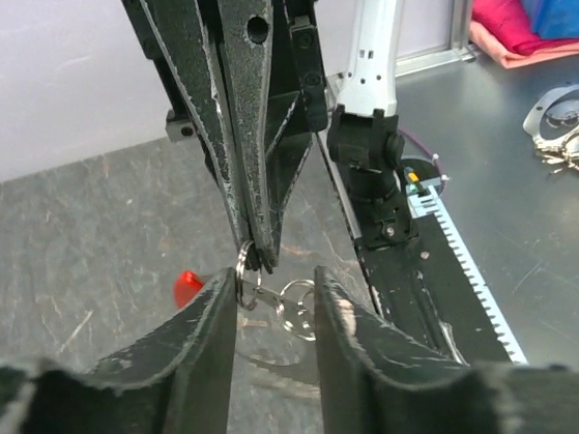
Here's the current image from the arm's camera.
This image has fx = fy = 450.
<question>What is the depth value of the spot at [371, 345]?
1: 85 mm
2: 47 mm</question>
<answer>1</answer>
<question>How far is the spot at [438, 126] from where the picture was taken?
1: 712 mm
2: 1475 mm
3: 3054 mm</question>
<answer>1</answer>
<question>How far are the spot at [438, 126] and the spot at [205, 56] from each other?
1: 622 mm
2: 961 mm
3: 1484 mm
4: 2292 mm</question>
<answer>1</answer>
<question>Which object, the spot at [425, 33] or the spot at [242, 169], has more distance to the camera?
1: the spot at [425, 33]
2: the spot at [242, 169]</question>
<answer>1</answer>
